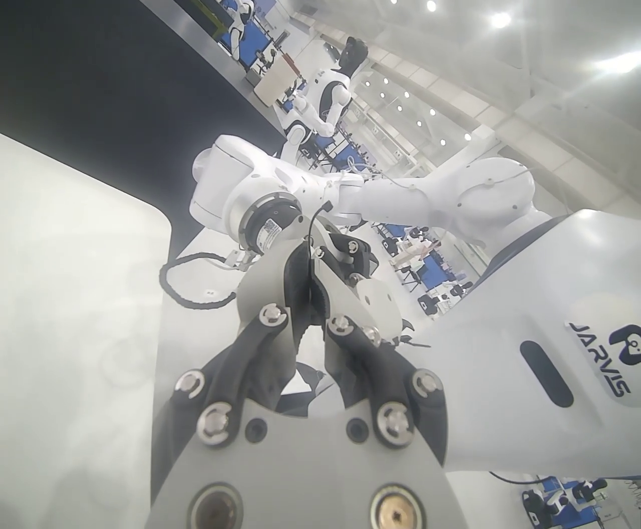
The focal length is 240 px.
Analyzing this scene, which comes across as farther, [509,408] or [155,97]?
[155,97]

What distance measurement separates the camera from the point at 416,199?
0.446 m

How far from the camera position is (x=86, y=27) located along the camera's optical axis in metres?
0.423

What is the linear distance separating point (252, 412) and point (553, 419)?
0.326 m

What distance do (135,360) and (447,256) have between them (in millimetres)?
6391

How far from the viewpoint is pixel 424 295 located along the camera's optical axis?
19.479 ft

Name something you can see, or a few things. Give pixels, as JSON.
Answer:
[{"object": "black zip tie", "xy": [326, 207]}]

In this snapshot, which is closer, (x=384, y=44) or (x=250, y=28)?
(x=250, y=28)

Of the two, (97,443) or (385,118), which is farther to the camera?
(385,118)

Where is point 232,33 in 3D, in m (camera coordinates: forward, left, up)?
(3.966, 1.401, 4.072)

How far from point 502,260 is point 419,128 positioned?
26.160 feet

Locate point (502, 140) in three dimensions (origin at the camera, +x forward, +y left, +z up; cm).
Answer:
(518.5, -433.1, 283.0)

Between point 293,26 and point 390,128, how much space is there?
3590 mm

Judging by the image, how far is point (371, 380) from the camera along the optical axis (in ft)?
0.232

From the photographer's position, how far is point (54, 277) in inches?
11.82

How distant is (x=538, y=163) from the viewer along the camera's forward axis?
459.8cm

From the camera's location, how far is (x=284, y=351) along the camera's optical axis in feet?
0.295

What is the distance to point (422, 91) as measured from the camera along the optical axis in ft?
20.597
